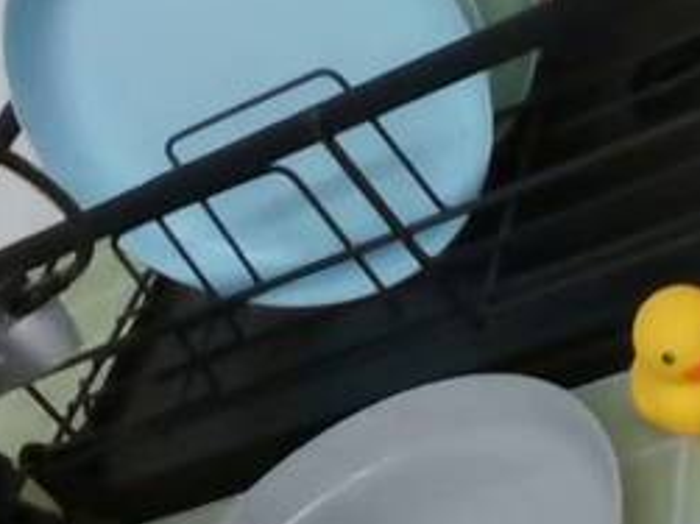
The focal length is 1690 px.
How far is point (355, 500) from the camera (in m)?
0.552
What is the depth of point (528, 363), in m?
0.547
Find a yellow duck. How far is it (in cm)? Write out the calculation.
Location: (676, 391)
Edge pixels: (663, 290), (691, 432)
Size in pixels = sqrt((691 - 663)**2 + (432 - 290)**2) = 145 px
Physical size ~ 4.2 cm
Depth = focal length * physical size / size in pixels = 1690 * 4.2 / 145 = 49.0 cm
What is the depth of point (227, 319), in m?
0.646
